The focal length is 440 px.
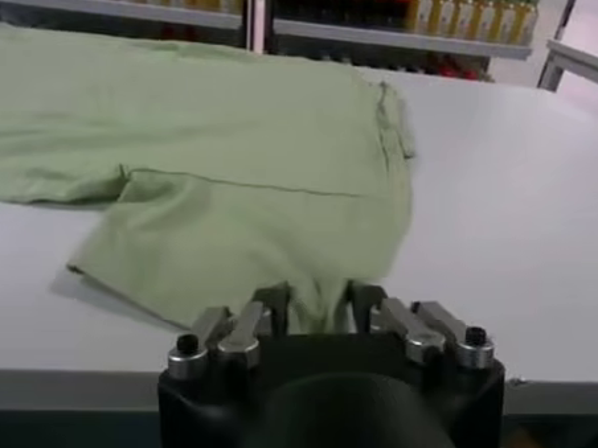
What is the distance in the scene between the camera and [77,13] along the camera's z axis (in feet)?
4.560

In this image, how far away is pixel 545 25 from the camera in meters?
1.410

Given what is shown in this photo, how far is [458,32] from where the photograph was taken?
1.380 meters

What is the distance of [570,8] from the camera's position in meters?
1.267

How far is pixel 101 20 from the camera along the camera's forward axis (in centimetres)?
139.4

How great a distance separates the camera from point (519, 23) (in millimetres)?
1371
